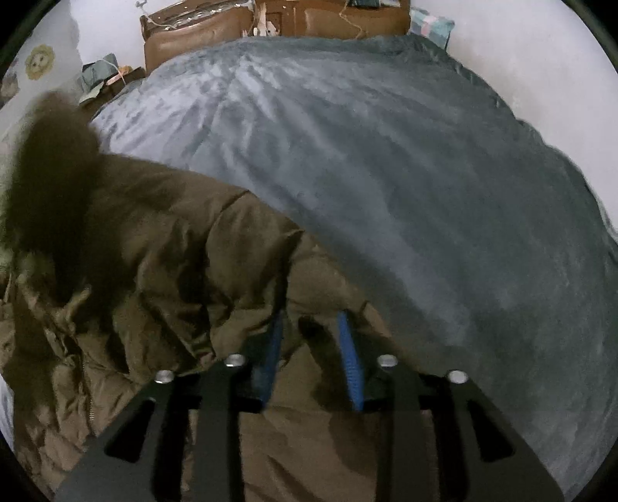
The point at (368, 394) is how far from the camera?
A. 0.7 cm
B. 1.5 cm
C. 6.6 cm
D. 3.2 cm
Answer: C
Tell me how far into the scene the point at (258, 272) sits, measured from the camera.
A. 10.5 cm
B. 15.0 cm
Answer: B
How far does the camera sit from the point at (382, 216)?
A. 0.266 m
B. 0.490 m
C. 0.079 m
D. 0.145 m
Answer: A
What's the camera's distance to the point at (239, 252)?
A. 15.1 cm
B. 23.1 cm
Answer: A
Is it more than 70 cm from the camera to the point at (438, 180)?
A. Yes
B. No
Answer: B
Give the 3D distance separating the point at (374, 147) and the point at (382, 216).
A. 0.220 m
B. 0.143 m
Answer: B
